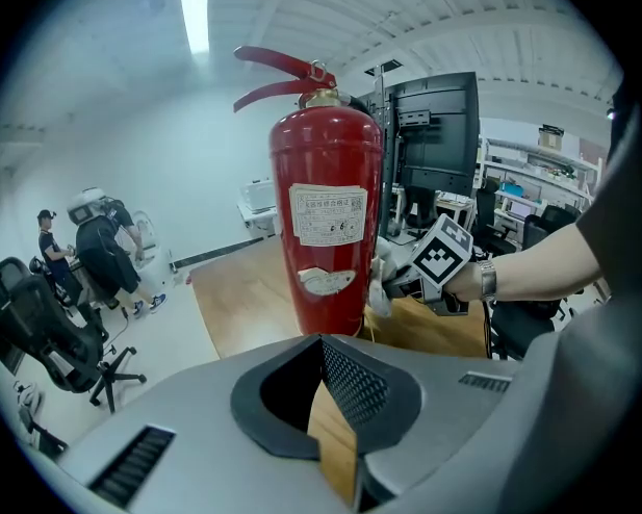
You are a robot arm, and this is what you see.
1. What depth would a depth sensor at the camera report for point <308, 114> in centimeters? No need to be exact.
11 centimeters.
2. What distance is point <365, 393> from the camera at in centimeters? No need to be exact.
6 centimeters.
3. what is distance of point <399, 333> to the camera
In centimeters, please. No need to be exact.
33 centimeters.
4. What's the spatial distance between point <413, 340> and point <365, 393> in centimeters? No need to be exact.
33 centimeters.
